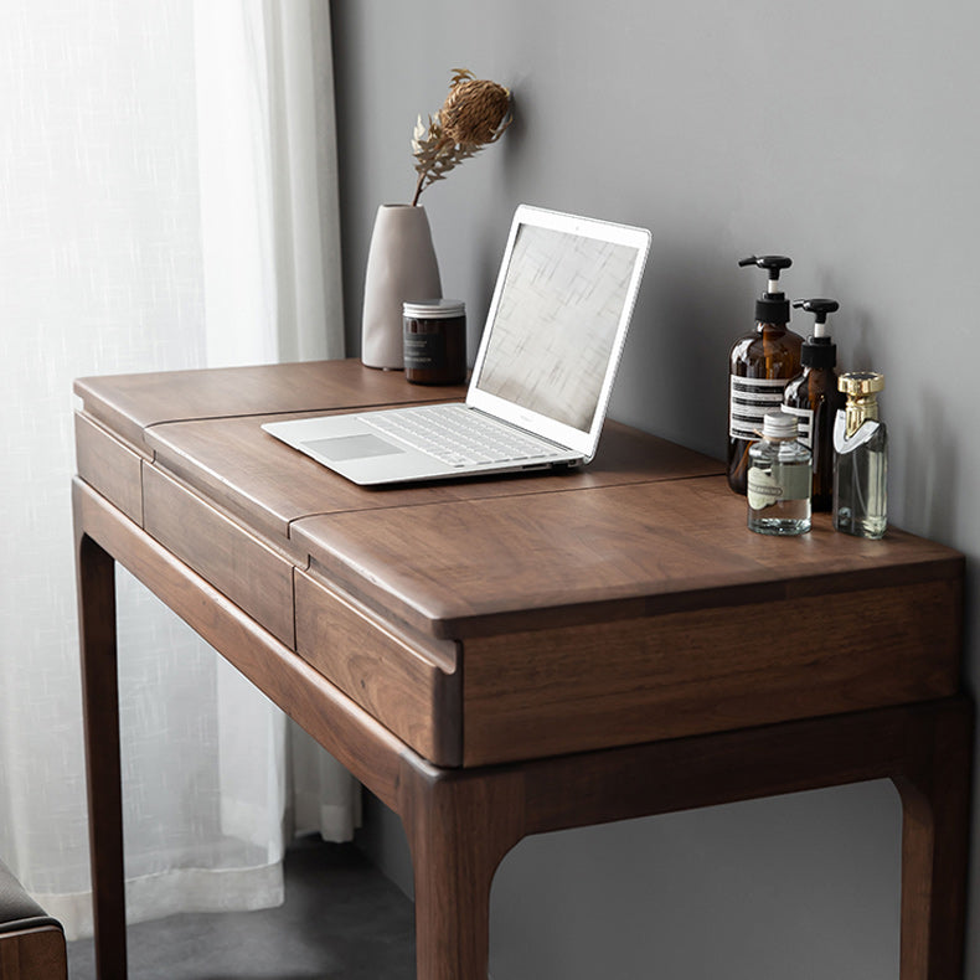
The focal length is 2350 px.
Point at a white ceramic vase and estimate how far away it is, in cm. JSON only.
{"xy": [396, 280], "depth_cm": 274.2}
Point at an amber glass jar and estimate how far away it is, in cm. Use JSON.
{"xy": [434, 341], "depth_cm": 262.7}
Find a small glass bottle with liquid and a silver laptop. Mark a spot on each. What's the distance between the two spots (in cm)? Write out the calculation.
Small glass bottle with liquid: pixel (861, 458), depth ≈ 199.7 cm
Silver laptop: pixel (511, 365), depth ≈ 242.1 cm
Offset across the image ≈ 31.0 cm
Depth offset = 242.1 - 199.7 = 42.4 cm
Distance = √(offset across the image² + depth offset²) = √(31.0² + 42.4²) = 52.5 cm
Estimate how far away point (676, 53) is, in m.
2.29
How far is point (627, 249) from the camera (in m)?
2.24
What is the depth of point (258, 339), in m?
3.09
